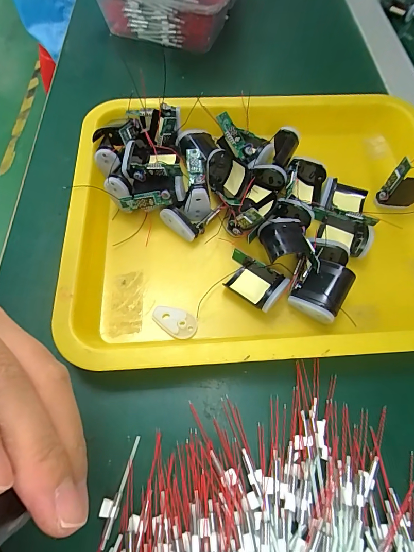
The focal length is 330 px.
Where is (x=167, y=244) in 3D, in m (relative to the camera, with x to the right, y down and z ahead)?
(-0.034, -0.028, 0.286)

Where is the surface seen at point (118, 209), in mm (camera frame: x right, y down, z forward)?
(-79, -59, 293)

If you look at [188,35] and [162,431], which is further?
[188,35]

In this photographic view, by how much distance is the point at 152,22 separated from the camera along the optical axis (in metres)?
0.40

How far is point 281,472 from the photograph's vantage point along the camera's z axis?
8.16 inches

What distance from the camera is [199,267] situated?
0.28 meters

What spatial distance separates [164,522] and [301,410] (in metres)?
0.11

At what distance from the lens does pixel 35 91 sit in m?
1.51

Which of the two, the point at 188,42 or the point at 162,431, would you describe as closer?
the point at 162,431

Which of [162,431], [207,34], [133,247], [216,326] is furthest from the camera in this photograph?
[207,34]

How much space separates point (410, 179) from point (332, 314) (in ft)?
0.46

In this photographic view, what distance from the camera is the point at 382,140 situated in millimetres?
349

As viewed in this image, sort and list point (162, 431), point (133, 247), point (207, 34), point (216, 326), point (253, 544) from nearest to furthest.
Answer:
point (253, 544), point (162, 431), point (216, 326), point (133, 247), point (207, 34)

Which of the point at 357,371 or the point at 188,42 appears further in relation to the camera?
the point at 188,42

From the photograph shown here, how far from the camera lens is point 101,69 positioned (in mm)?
387

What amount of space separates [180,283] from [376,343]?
0.489 ft

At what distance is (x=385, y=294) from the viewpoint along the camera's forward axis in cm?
27.3

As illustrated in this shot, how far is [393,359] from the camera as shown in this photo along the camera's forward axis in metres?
0.24

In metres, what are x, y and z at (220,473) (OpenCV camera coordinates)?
(0.008, 0.122, 0.202)

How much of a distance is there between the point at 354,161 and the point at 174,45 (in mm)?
276

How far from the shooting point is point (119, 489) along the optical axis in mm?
203

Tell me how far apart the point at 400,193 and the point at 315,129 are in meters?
0.11

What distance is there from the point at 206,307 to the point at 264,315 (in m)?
0.05
